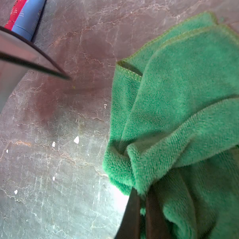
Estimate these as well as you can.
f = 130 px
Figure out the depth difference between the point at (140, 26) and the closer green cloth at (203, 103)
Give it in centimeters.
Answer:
6.0 cm
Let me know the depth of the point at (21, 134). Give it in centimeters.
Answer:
27.7 cm
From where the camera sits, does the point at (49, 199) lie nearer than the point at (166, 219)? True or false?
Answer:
false
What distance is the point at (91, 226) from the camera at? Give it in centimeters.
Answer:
15.7 cm
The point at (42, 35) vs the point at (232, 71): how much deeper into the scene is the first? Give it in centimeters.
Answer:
20.2 cm
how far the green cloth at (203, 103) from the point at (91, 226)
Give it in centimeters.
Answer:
16.5 cm
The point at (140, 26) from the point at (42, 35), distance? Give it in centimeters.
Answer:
22.1 cm
